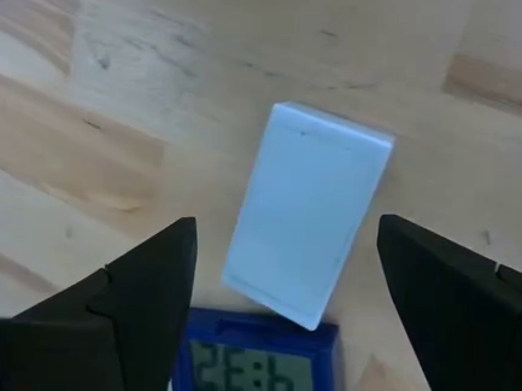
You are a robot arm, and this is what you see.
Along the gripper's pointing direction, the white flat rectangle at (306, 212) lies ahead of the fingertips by 6 mm.
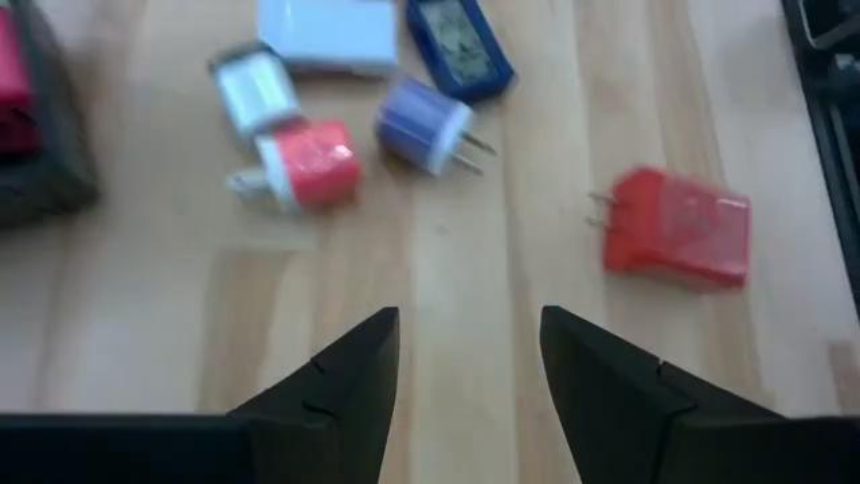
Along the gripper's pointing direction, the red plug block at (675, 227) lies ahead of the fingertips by 83 mm.
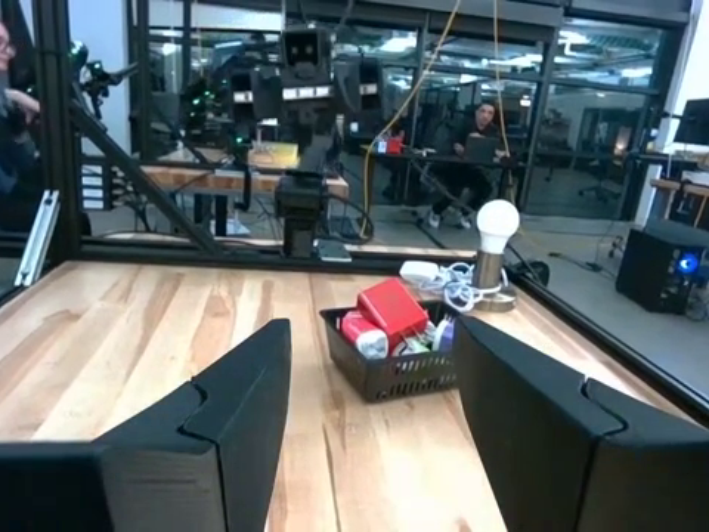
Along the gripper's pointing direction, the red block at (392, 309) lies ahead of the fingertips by 314 mm.
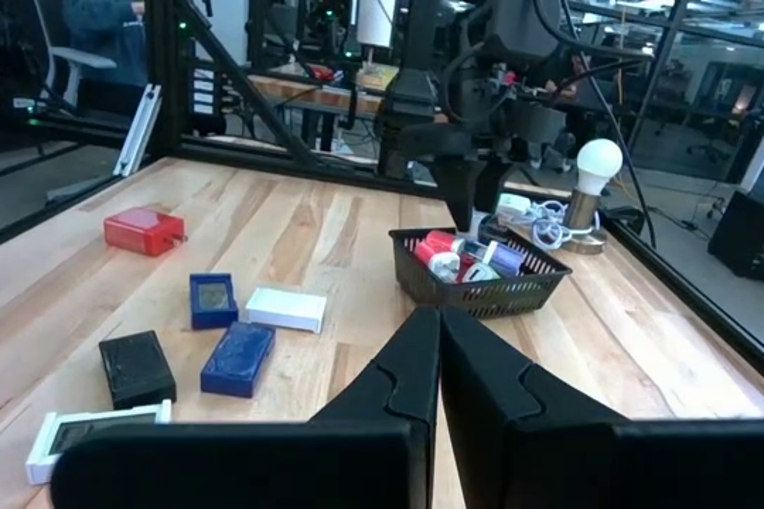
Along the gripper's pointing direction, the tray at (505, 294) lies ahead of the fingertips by 284 mm.
